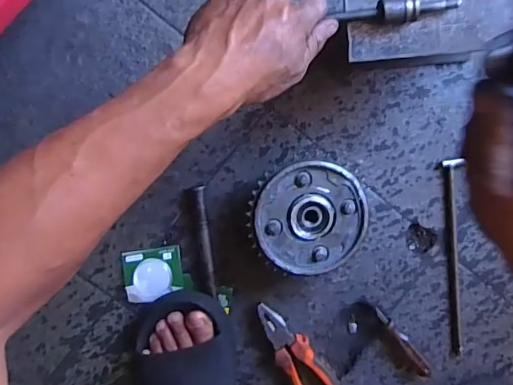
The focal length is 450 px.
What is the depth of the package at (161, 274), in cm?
55.4
